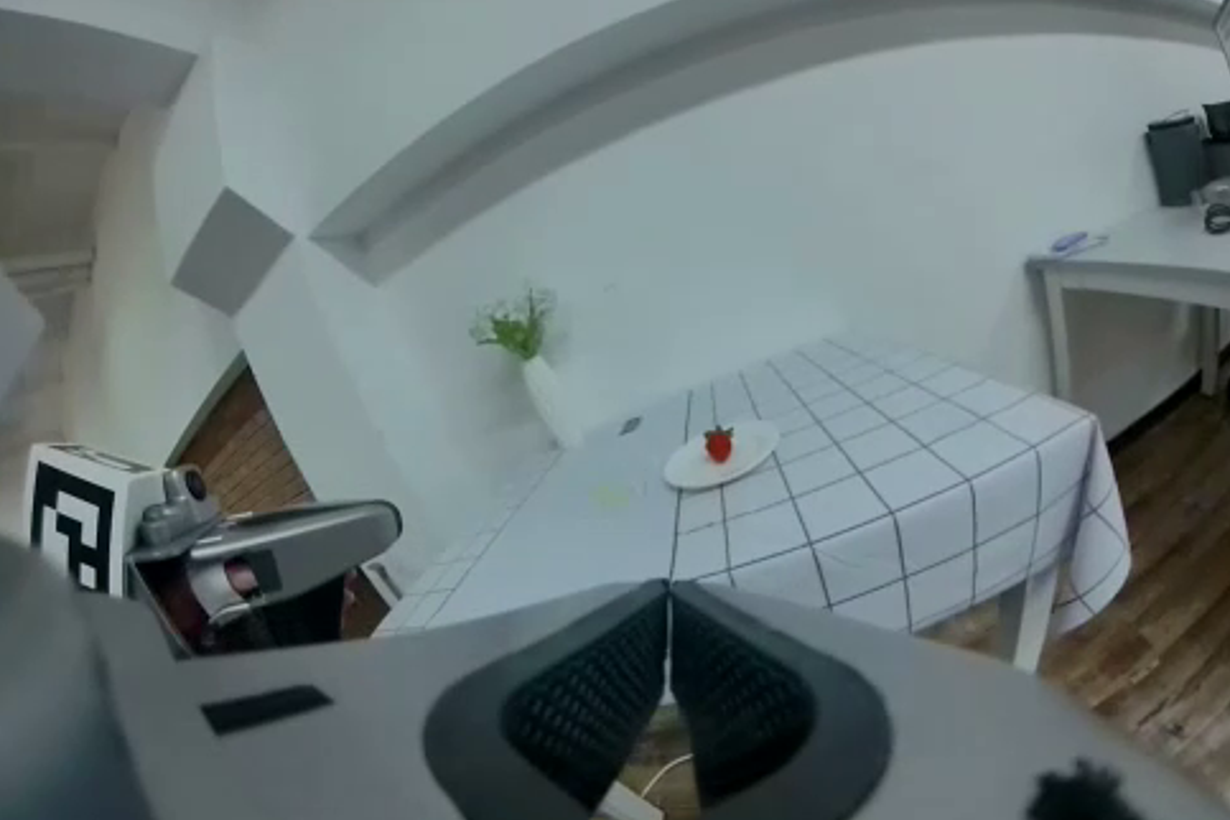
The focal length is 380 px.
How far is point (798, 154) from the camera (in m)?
0.704
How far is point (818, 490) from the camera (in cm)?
33.0
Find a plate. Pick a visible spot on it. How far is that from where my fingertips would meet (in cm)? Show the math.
Where the fingertips would meet: pixel (650, 569), depth ≈ 10.7 cm
Plate: pixel (688, 469), depth ≈ 47.3 cm
Forward = object depth - fingertip depth = 47.3 - 10.7 = 36.6 cm
Right of the fingertips ≈ 2.6 cm
Down from the fingertips ≈ 4.9 cm
Total distance = √(forward² + right² + down²) = √(36.6² + 2.6² + 4.9²) = 37.0 cm
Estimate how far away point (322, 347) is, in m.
0.688
